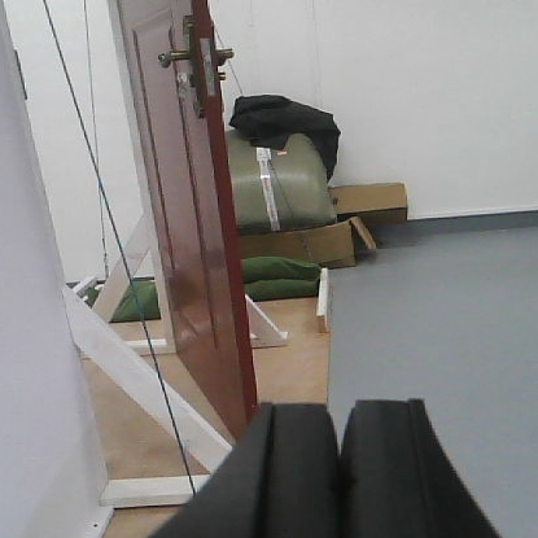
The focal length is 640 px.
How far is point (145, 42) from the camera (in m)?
1.875
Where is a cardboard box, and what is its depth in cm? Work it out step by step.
Position in the image: (379, 204)
Edge pixels: (367, 184), (370, 225)
Apparent size = √((370 - 367)² + (225 - 184)²) = 41 px
True size ≈ 24.1 cm
Distance from the camera = focal length · true size / apparent size = 640 · 24.1 / 41 = 376.2 cm
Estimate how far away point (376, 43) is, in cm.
365.5
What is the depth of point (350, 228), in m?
3.496
